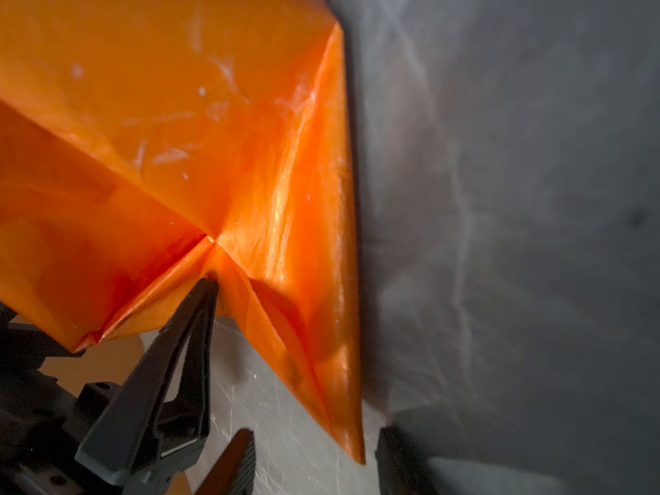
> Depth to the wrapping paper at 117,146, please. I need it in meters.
0.077
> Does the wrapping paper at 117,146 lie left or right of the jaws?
left
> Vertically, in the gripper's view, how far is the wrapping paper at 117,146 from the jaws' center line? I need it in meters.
0.079 up
